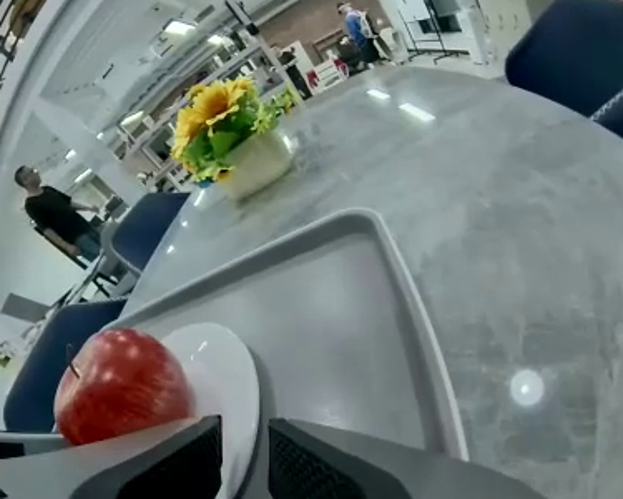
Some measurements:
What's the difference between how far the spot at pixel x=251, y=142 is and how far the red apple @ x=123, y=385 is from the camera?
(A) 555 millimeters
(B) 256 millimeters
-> B
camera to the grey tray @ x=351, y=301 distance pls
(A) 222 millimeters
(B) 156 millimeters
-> B
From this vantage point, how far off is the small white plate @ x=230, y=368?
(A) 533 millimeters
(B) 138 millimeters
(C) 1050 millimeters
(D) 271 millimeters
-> B
